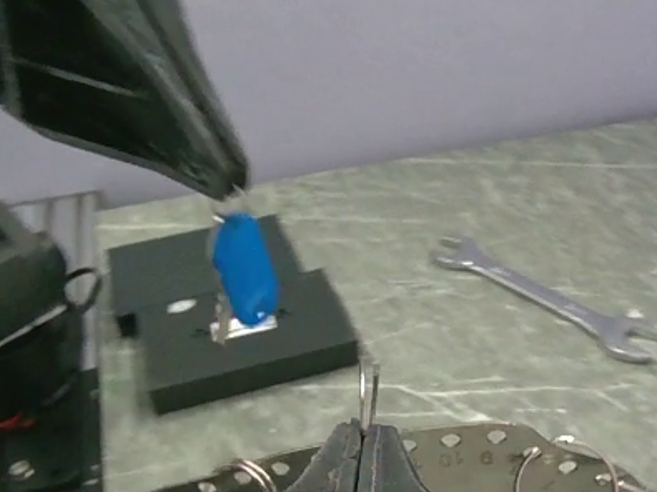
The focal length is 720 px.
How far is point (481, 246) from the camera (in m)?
0.683
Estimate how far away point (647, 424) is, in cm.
51.9
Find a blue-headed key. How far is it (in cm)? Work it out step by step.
Pixel: (240, 256)
Edges: (240, 211), (247, 326)
Size in the image = sqrt((247 - 240)^2 + (326 - 211)^2) = 115 px
True size ≈ 3.9 cm
Depth = focal length * true size / size in the image = 720 * 3.9 / 115 = 24.4 cm
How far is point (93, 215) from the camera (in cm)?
73.3
